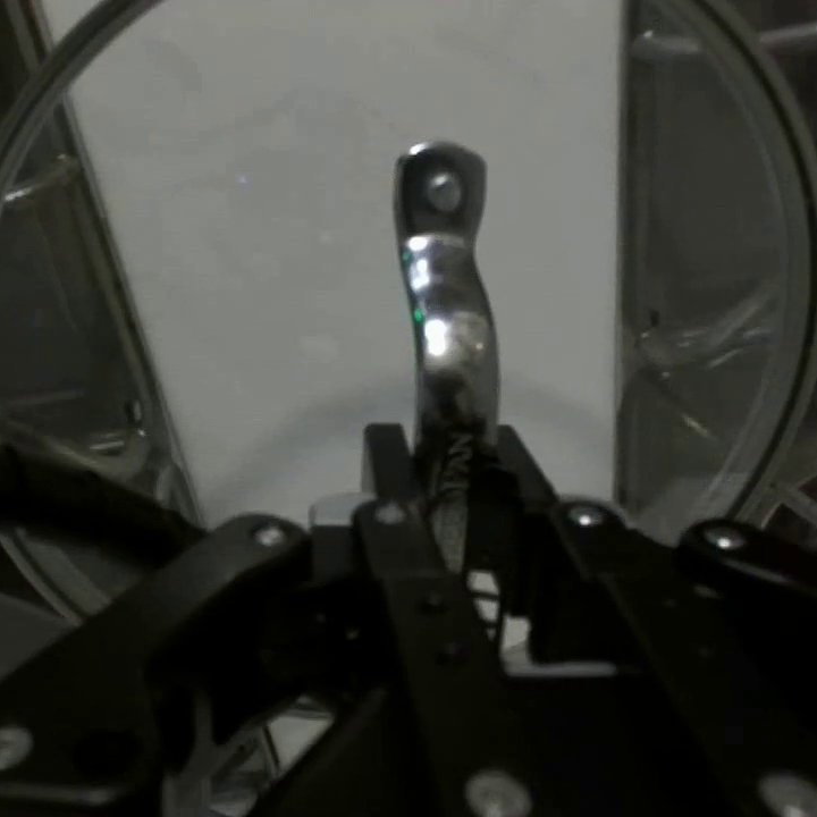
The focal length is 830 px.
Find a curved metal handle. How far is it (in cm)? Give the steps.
Position in the image: (438, 171)
Edges: (437, 143), (457, 433)
Apparent size = √((457 - 437)² + (433 - 143)²) = 291 px
Actual size ≈ 5.5 cm
Depth = focal length · actual size / apparent size = 830 · 5.5 / 291 = 15.7 cm
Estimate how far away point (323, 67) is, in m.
0.254
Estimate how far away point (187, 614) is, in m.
0.106
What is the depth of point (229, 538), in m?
0.123
